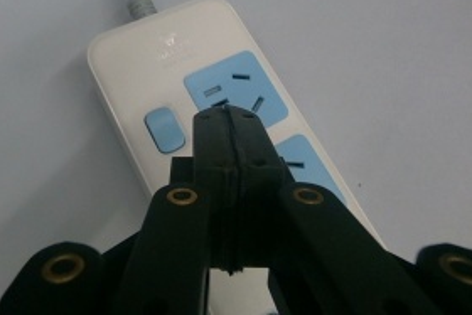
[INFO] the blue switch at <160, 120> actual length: 0.017 m.
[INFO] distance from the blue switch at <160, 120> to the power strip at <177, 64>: 0.025 m.
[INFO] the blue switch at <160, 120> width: 0.011 m.
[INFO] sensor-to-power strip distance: 0.152 m.
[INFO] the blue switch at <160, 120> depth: 0.143 m.
